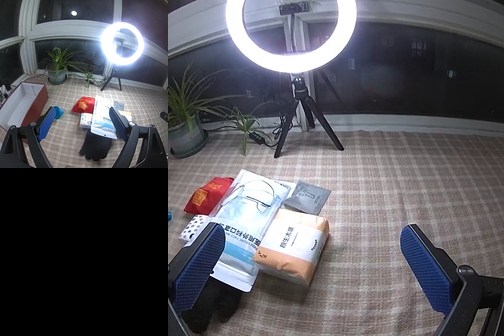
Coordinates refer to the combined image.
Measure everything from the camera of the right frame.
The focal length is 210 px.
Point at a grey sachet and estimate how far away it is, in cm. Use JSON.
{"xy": [307, 196], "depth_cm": 40.4}
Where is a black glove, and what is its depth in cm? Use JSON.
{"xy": [216, 301], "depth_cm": 25.2}
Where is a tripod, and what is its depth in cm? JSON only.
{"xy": [290, 13], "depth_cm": 38.6}
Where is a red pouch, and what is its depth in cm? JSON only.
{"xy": [209, 194], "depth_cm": 38.4}
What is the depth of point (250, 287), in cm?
25.8
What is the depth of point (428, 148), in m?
0.504
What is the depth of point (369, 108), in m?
0.614
